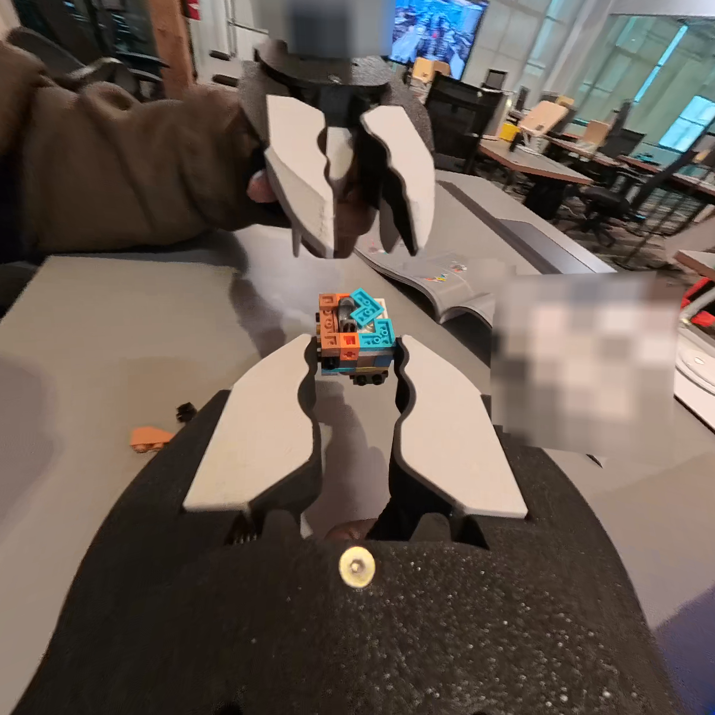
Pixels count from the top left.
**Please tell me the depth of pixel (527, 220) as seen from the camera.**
About 61 cm.

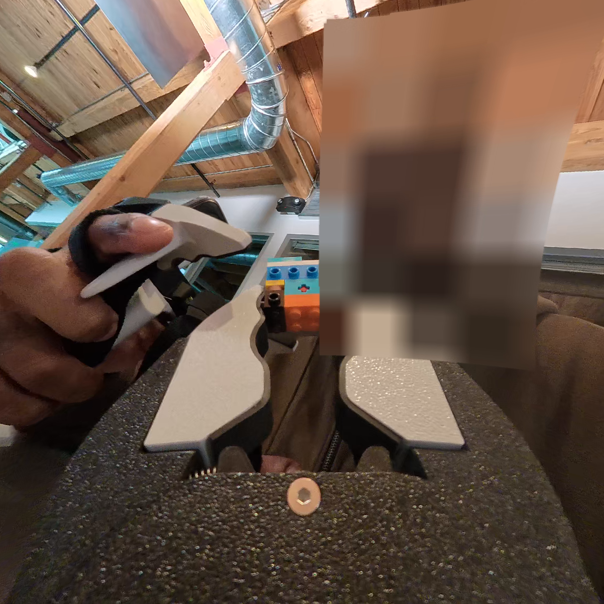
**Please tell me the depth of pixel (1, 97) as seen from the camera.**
About 402 cm.

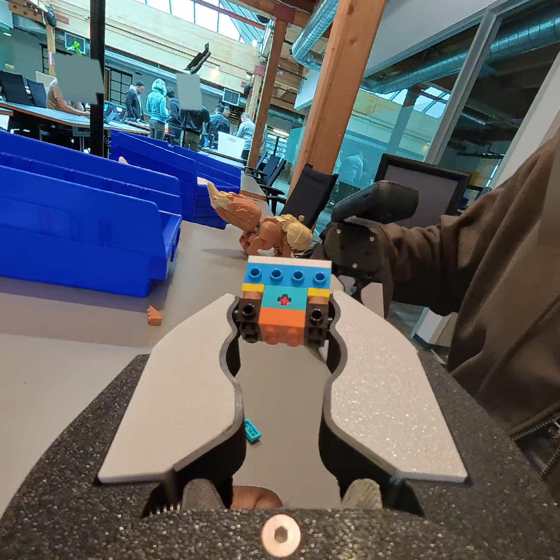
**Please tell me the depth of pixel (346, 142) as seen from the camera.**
About 514 cm.

